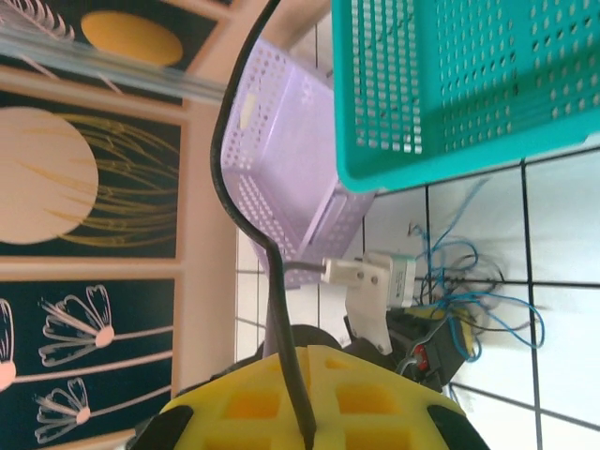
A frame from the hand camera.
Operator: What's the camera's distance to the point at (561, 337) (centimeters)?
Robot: approximately 28 cm
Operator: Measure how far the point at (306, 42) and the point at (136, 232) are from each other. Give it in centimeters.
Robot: approximately 51 cm
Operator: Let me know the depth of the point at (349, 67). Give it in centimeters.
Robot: approximately 36 cm
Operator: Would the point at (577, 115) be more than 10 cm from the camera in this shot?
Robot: yes
